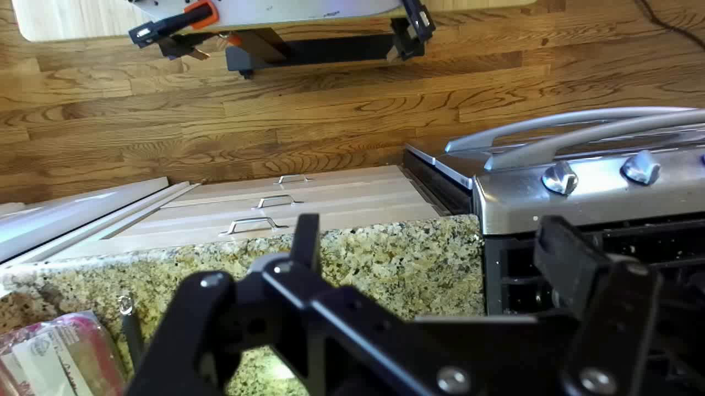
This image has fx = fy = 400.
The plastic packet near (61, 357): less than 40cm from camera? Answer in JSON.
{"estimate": false}

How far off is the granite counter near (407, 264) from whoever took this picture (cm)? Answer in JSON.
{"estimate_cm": 65.2}

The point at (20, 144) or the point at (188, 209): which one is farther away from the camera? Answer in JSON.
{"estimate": "point at (20, 144)"}

